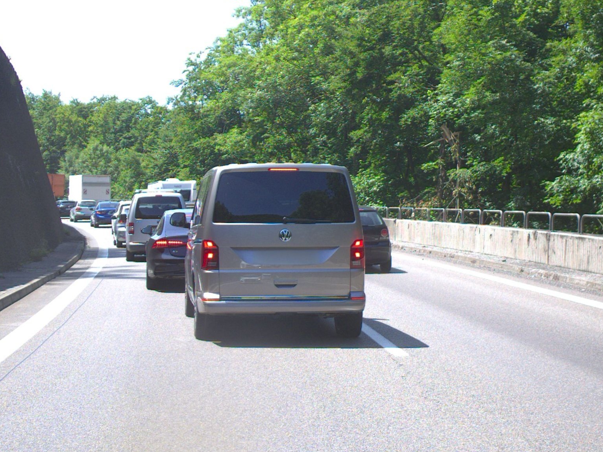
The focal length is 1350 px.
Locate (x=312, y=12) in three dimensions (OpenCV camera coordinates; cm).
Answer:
(63, -1210, 7682)

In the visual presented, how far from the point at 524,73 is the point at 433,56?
1721 cm

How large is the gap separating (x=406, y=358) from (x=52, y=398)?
4153mm

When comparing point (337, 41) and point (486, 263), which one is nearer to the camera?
point (486, 263)

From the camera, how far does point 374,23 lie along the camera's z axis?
2648 inches

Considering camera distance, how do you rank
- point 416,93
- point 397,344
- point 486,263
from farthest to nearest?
point 416,93 > point 486,263 > point 397,344

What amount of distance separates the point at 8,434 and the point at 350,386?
3442 millimetres

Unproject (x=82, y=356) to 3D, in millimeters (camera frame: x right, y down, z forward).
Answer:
(-2178, 1291, 13385)

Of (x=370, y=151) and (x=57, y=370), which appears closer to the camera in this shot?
(x=57, y=370)

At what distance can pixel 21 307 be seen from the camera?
19371mm

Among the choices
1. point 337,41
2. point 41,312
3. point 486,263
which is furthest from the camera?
point 337,41

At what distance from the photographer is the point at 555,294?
2222 centimetres

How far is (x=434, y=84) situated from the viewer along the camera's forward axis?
2230 inches

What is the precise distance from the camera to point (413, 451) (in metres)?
8.36

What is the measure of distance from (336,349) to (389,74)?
166ft

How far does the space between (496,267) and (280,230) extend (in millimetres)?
16375

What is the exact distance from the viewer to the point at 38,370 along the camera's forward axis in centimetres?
1231

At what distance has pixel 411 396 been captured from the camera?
10753 millimetres

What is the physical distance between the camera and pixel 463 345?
14.6m

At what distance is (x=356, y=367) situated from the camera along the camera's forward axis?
12679mm

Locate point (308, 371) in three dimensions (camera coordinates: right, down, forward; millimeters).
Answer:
(67, 1316, 12313)

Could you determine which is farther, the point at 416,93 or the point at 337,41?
the point at 337,41

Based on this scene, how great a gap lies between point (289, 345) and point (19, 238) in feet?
50.7
